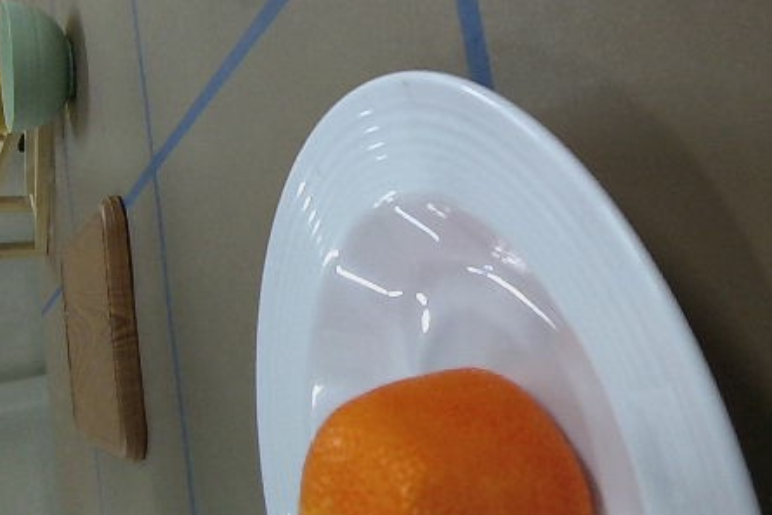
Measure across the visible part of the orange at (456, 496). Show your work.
Real span ≈ 6.8 cm
Edges: (300, 496), (592, 496)
Span in pixels = 592 − 300 = 292 px
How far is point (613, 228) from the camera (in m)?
0.134
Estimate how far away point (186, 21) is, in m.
0.474
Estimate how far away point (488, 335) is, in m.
0.216
